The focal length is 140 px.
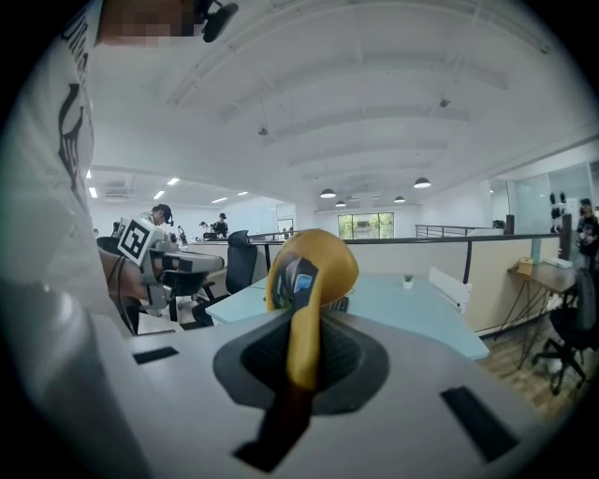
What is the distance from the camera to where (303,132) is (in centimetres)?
313.5

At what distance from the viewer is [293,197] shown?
5369mm

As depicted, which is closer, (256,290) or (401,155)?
(256,290)

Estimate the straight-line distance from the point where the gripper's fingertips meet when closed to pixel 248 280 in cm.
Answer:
124.8

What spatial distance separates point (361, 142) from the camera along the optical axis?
3.617 meters

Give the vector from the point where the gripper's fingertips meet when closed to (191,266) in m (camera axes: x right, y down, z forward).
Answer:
(-0.185, -0.004, 0.087)

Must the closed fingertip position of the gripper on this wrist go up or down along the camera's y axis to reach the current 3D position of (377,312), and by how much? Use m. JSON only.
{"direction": "down", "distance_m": 0.292}

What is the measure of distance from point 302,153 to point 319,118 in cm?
147.7

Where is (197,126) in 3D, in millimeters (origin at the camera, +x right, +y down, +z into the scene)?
(-2073, -2100, 1865)

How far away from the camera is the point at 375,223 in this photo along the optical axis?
628.3 cm

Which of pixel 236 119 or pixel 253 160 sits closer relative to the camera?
pixel 236 119

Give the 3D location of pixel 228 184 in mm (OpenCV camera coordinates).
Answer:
(-1778, -1187, 2868)

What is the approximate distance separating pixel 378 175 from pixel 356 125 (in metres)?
3.067

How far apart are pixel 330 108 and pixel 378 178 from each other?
4106mm

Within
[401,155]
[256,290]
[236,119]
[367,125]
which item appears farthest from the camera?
[401,155]

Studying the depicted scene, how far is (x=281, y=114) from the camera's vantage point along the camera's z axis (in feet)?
8.251

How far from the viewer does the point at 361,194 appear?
21.063ft

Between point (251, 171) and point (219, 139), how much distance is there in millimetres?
1165

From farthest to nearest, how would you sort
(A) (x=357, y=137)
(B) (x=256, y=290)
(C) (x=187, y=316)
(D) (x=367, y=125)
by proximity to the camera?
(A) (x=357, y=137), (D) (x=367, y=125), (C) (x=187, y=316), (B) (x=256, y=290)

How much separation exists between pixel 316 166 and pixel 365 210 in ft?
10.381

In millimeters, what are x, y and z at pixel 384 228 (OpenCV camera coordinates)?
(3704, -375, 6219)

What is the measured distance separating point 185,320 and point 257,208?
5447mm

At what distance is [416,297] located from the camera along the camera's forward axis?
609 mm

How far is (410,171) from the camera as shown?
476.8 centimetres

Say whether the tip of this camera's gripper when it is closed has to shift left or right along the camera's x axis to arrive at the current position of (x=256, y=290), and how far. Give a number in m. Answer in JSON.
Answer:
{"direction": "left", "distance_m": 0.317}

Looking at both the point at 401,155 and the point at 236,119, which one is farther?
the point at 401,155

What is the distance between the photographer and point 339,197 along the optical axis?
22.199ft
